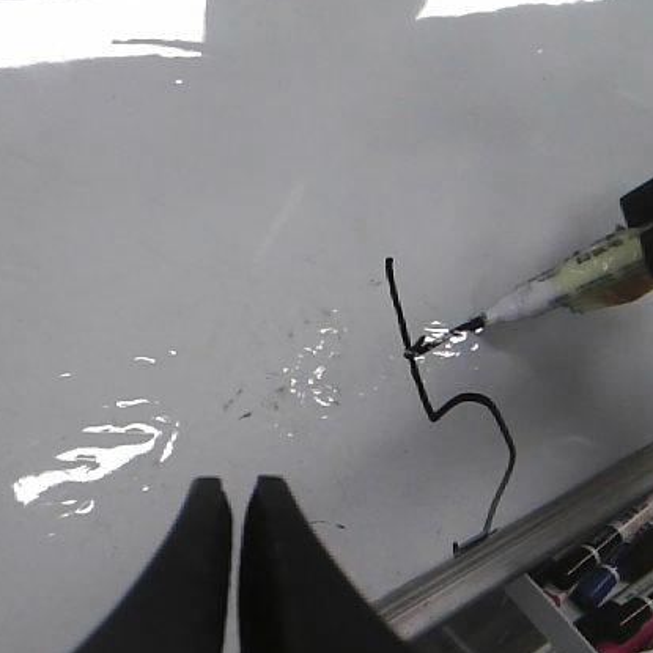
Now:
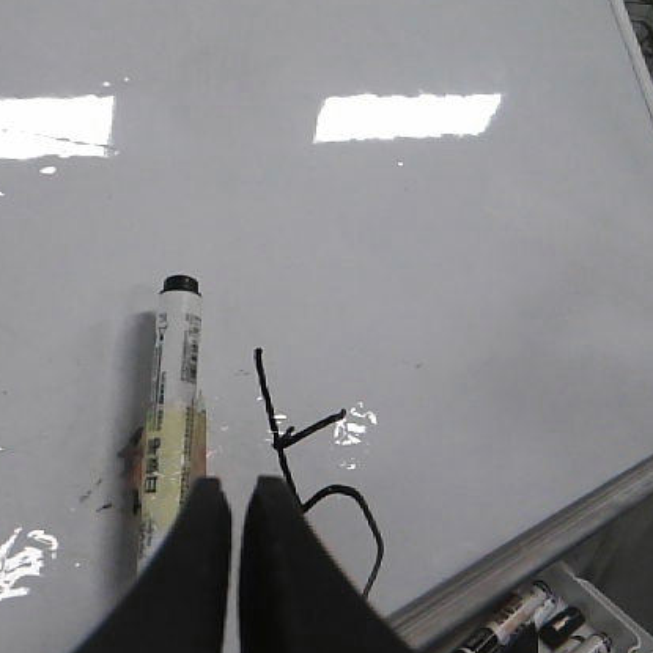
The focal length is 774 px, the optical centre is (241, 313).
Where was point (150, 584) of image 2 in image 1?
on the gripper
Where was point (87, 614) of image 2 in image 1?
hidden
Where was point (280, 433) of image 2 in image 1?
[412, 343]
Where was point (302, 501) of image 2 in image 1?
[434, 408]
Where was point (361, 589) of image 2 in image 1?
[492, 492]
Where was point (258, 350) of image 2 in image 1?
[389, 259]
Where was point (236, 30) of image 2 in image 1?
out of view
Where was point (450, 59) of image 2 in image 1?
out of view
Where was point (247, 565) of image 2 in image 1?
on the gripper
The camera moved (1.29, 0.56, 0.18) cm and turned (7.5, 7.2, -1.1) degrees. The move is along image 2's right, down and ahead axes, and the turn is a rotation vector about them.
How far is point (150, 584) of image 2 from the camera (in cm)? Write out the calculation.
In image 1: it moves with the camera, so can't triangulate
Depth ≈ 8.2 cm
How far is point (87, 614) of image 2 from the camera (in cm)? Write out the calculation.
In image 1: hidden, so can't triangulate
Depth ≈ 25.1 cm
